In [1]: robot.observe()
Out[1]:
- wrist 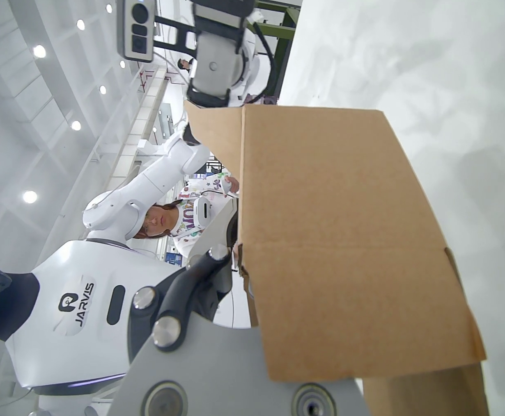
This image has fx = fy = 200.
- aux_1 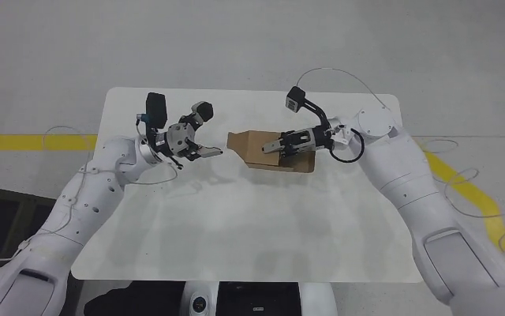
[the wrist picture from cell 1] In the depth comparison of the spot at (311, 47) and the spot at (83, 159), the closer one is the spot at (311, 47).
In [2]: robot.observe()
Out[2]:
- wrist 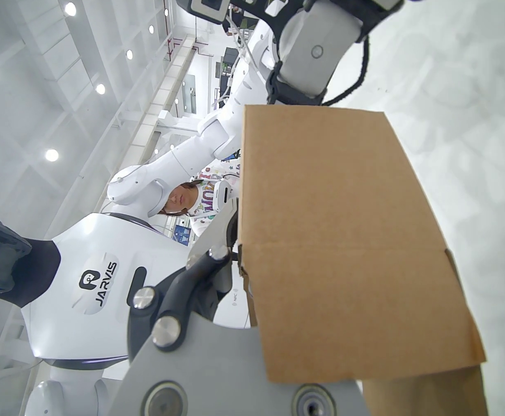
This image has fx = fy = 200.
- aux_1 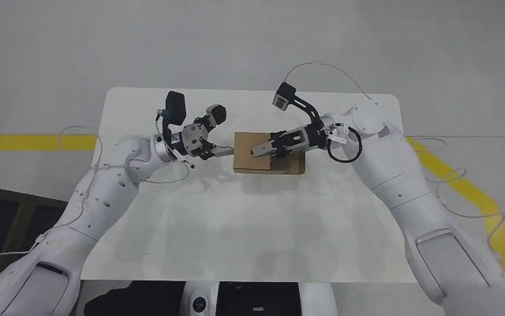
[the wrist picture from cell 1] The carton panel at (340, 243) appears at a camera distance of 7 cm.
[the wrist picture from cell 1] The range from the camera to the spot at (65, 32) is 361 cm.
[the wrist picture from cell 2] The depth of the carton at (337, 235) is 7 cm.
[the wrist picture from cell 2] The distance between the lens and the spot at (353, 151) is 9 cm.
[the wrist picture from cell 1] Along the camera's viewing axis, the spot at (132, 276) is 41 cm out.
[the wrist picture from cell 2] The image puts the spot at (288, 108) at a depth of 10 cm.
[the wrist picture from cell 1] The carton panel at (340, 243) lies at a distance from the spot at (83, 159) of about 648 cm.
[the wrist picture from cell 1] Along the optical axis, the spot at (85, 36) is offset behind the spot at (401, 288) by 404 cm.
